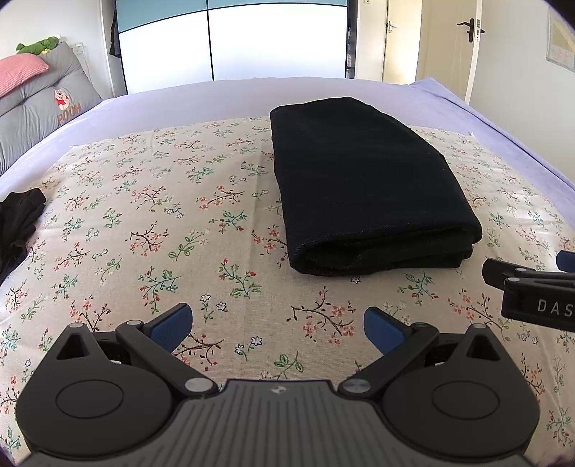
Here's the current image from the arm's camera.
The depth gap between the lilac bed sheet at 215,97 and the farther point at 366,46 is 53.5 in.
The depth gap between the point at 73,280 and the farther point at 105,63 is 68.4 in.
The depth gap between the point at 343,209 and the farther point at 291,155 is 3.3 in.
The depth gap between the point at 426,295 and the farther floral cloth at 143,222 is 3.2 in.
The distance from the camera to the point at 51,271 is 9.8 in.
